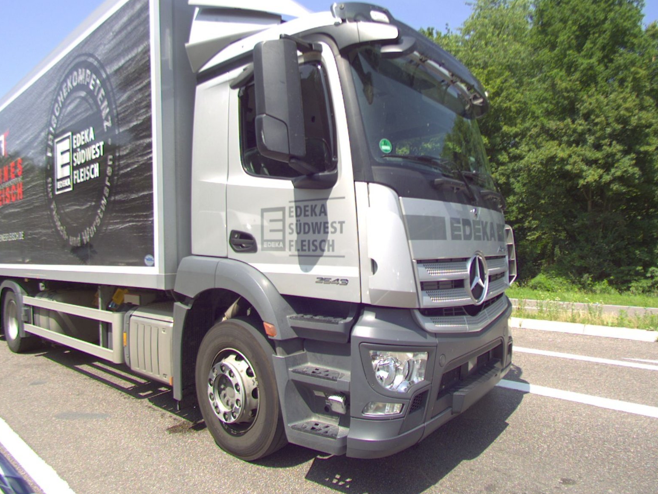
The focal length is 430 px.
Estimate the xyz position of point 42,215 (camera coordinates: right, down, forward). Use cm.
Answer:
(-353, -38, 524)

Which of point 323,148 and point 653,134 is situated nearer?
point 323,148

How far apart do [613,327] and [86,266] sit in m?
7.74

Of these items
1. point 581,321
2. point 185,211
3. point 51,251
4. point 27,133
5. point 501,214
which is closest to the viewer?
point 501,214

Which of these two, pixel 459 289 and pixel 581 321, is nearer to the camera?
pixel 459 289

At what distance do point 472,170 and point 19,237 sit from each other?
20.0 ft

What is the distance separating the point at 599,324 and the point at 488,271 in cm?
571

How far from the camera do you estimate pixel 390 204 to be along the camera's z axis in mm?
2347

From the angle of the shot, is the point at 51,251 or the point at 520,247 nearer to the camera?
the point at 520,247

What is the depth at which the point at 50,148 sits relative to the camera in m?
5.07

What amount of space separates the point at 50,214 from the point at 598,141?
20.8m

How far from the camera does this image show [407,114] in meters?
2.37

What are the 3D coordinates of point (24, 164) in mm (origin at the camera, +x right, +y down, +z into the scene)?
(-4022, -1057, 5629)

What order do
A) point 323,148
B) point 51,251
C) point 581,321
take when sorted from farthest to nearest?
point 581,321
point 51,251
point 323,148

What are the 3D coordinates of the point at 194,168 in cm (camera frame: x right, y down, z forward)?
(-114, -65, 361)

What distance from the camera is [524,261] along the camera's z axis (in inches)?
147

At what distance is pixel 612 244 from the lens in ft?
66.8

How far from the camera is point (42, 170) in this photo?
5263 millimetres

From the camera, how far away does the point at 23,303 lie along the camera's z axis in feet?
19.8

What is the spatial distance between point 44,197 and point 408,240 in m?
4.84

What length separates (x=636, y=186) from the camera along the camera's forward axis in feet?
67.7

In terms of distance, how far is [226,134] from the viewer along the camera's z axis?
3.16 metres

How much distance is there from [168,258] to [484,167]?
2.64 m
